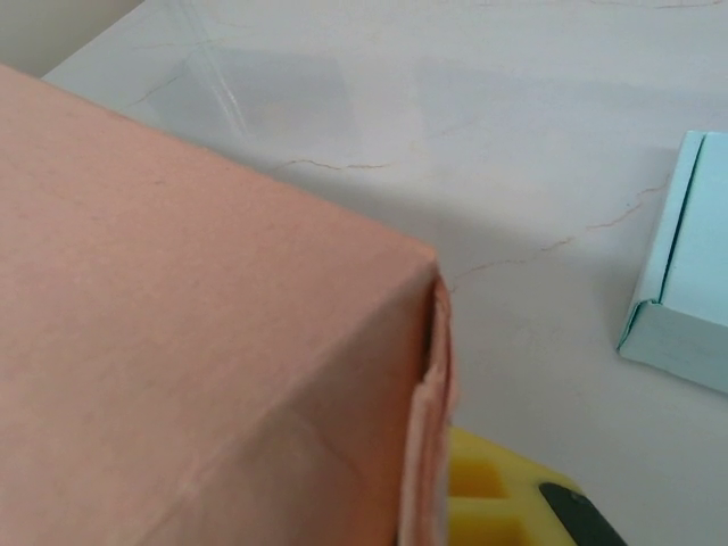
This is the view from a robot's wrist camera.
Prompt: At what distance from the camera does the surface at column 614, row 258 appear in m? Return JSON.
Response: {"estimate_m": 0.219}

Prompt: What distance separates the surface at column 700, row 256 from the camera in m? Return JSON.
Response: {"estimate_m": 0.164}

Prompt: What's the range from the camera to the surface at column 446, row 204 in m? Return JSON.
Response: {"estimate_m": 0.265}

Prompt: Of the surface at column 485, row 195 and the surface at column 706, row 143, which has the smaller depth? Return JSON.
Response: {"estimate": "surface at column 706, row 143"}

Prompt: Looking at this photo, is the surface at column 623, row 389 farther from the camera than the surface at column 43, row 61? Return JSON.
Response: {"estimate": false}

